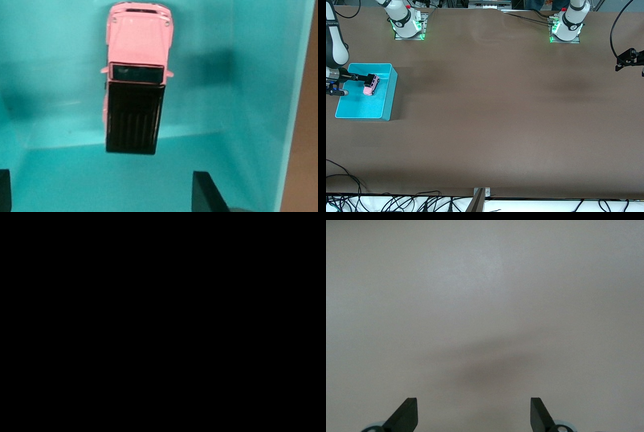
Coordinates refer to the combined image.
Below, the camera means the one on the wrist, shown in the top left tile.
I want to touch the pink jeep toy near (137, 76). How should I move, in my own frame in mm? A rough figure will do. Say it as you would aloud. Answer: twenty-one millimetres right, forty-three millimetres up, seventy-nine millimetres forward
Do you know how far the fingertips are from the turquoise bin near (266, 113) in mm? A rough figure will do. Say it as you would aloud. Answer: one hundred twenty-four millimetres
